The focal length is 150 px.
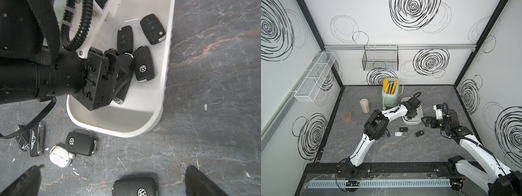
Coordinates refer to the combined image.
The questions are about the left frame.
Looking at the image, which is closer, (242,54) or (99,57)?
(99,57)

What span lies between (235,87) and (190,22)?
129mm

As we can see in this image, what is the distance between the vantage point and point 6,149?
1.224ft

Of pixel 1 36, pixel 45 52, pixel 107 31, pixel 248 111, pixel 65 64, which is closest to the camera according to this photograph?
pixel 1 36

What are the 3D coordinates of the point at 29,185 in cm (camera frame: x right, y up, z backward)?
(-5.6, -4.5, -7.9)

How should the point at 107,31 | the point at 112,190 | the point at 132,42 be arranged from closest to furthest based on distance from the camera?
the point at 112,190
the point at 132,42
the point at 107,31

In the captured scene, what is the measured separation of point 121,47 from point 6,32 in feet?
0.744

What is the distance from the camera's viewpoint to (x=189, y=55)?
261 millimetres

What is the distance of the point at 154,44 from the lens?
280 mm

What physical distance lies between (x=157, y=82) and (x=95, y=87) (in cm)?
13.0

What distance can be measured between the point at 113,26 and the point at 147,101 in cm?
18.5

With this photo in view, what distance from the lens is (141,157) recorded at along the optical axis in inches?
9.67

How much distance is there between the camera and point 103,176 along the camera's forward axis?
26.0cm

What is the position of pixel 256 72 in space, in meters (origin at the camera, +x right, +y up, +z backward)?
(0.169, 0.033, -0.221)

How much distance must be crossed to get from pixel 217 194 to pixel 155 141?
168mm

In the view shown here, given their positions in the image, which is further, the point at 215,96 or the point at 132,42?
the point at 132,42

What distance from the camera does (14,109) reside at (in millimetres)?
411

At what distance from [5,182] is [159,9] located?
0.509 m

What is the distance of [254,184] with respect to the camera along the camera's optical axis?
0.195 metres

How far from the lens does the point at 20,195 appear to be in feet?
0.234

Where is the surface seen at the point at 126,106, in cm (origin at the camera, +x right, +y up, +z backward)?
(-1.0, -1.4, -27.5)

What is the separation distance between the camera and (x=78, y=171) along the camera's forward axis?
0.913 ft
